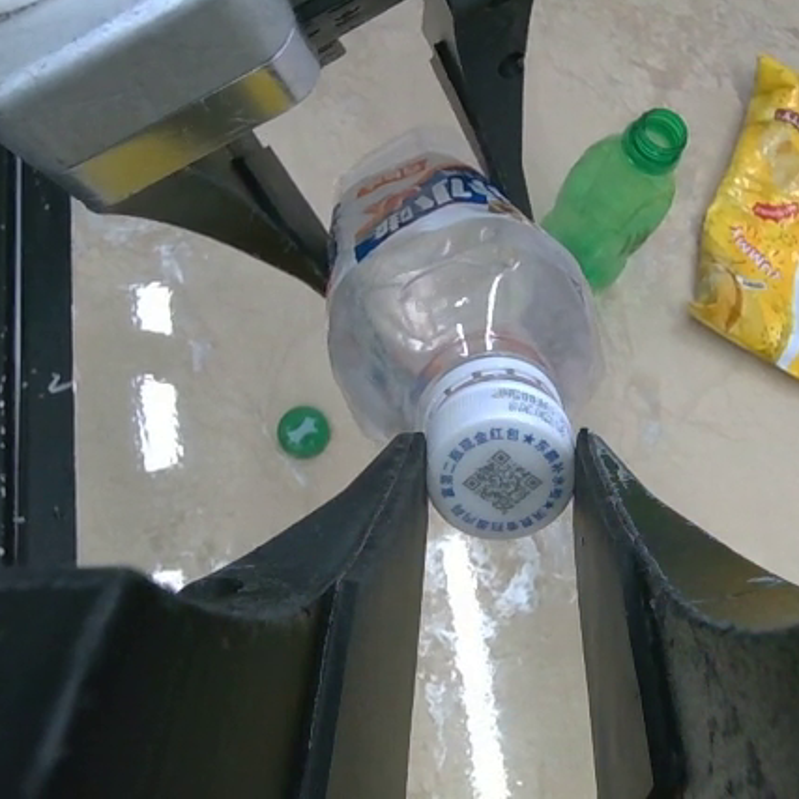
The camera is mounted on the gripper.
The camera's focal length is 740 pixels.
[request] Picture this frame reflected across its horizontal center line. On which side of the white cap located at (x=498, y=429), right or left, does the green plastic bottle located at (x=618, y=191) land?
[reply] Right
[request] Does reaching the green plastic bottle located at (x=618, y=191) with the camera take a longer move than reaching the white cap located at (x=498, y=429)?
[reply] Yes
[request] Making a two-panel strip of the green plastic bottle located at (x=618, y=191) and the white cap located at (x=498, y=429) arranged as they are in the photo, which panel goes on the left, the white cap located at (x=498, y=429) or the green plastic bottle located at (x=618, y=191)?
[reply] The white cap
